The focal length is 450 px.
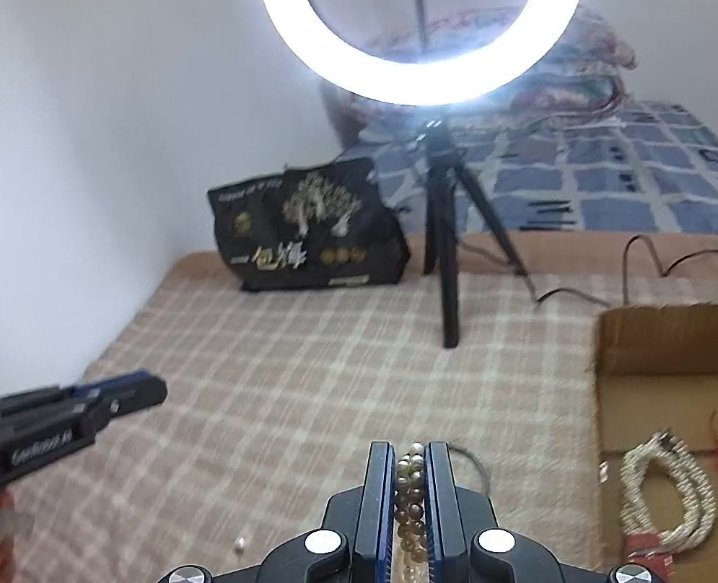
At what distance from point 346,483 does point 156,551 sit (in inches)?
6.58

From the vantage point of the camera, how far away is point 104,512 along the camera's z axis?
0.323 m

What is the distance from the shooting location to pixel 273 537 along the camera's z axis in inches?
10.79

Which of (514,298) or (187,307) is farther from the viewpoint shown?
(187,307)

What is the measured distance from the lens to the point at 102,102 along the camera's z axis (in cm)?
55.1

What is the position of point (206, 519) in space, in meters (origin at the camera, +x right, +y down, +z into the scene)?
(-0.124, 0.173, 0.299)

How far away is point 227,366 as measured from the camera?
0.458 metres

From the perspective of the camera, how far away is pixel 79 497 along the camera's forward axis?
1.126 feet

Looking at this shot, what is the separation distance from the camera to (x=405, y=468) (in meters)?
0.109

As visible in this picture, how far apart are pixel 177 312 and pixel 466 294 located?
1.308 ft

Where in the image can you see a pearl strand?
(409, 496)

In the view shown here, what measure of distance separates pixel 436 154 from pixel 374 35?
1.265 meters

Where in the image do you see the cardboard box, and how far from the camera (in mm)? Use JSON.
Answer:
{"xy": [684, 338], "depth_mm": 268}

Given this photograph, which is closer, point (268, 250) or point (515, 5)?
point (268, 250)

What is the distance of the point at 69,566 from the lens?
0.277 meters

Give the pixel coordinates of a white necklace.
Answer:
[670,496]

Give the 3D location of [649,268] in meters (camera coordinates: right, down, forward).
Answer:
(0.310, -0.033, 0.407)

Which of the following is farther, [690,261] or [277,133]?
[277,133]

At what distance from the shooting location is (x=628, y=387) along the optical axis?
0.941 feet

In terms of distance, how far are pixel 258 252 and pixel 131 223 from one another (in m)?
0.252
